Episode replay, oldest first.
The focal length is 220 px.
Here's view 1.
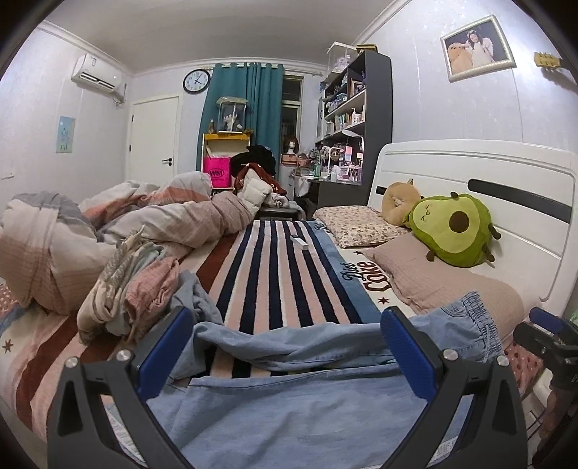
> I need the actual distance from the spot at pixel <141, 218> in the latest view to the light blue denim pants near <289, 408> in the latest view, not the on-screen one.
The real-world distance between the spot at pixel <141, 218> in the latest view and the light blue denim pants near <289, 408> in the latest view is approximately 0.703 meters.
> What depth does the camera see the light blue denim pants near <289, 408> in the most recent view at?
The camera is separated from the light blue denim pants near <289, 408> in the most recent view by 0.264 meters.
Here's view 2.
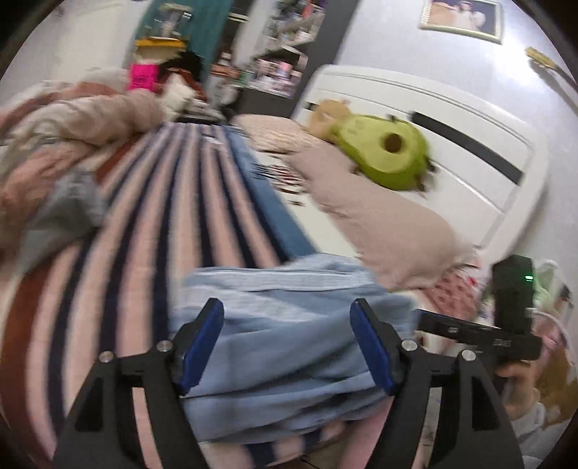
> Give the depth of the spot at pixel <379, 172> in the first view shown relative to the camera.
The spot at pixel <379, 172> in the first view shown is at a depth of 1.503 meters.
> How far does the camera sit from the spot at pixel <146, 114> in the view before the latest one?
The distance from the camera to the spot at pixel <146, 114> in the view before the latest one is 2.454 meters.
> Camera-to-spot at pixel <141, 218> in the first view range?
The camera depth at the spot at pixel <141, 218> in the first view is 0.633 meters.
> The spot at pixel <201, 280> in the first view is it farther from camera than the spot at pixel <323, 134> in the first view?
No.
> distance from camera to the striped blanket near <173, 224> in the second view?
Relative to the camera, the striped blanket near <173, 224> in the second view sits at a depth of 0.376 meters.
